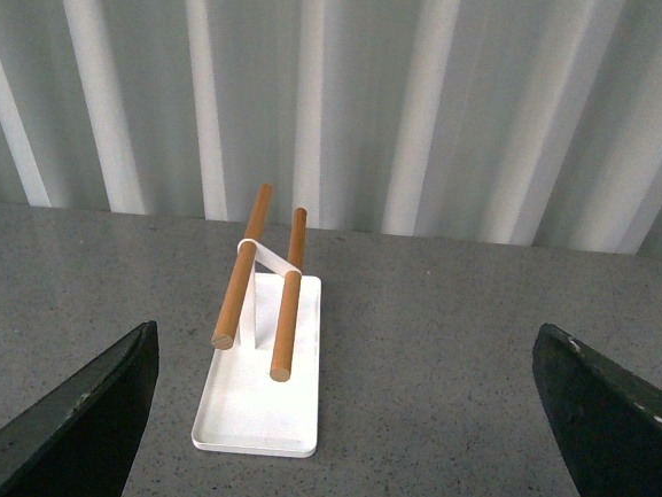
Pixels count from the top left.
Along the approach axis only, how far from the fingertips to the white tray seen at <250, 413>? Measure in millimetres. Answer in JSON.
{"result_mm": 207}

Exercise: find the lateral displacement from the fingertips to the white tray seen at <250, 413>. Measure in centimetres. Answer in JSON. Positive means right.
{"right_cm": -5.4}

